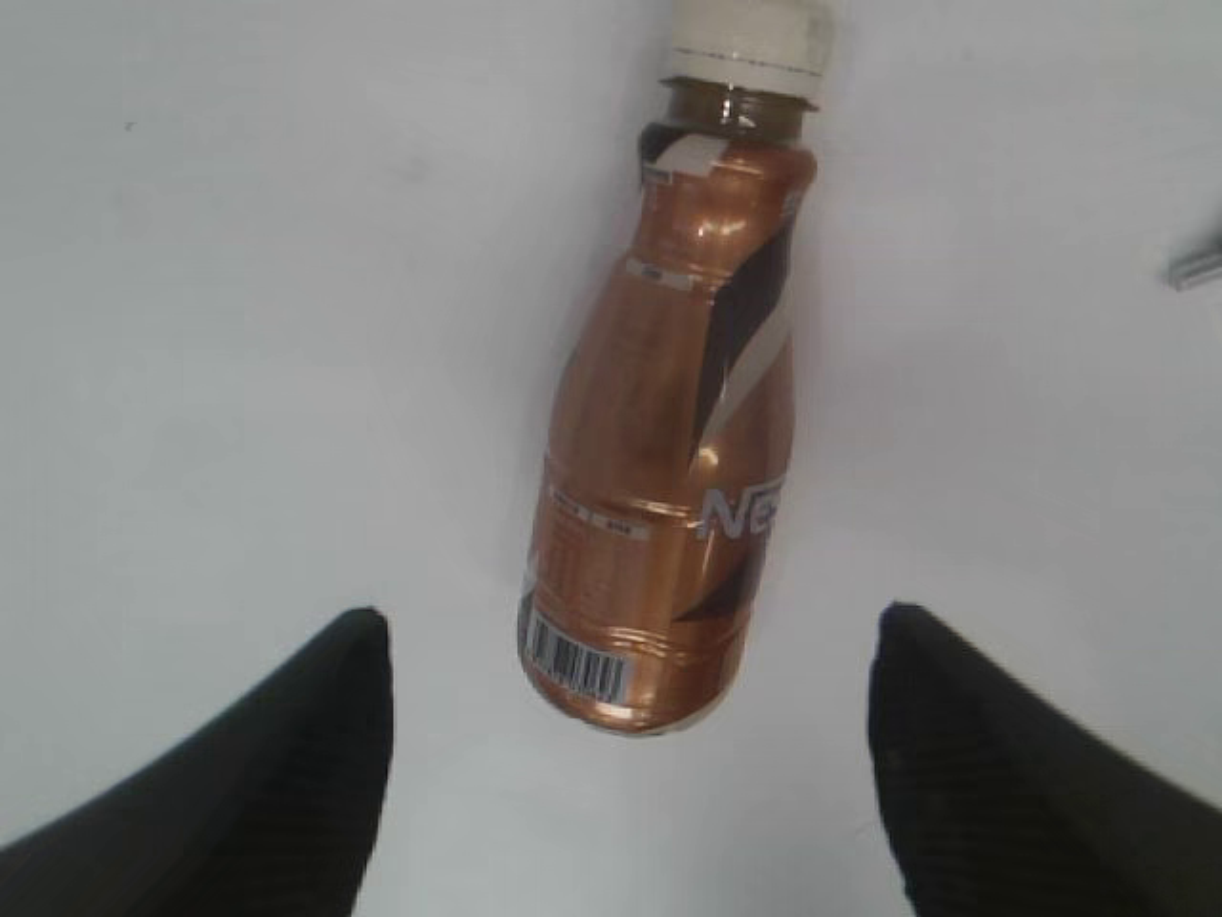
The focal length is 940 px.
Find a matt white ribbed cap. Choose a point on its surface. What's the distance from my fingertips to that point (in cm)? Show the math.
Where the fingertips would meet: pixel (630, 675), depth ≈ 12.0 cm
Matt white ribbed cap: pixel (766, 46), depth ≈ 17.9 cm
Ahead = object depth - fingertip depth = 17.9 - 12.0 = 5.9 cm
Right of the fingertips ≈ 2.7 cm
Down from the fingertips ≈ -10.4 cm
Straight-line distance = √(ahead² + right² + down²) = √(5.9² + 2.7² + (-10.4)²) = 12.3 cm
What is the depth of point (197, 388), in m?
0.269
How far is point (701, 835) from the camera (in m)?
0.306
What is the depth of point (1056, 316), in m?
0.231
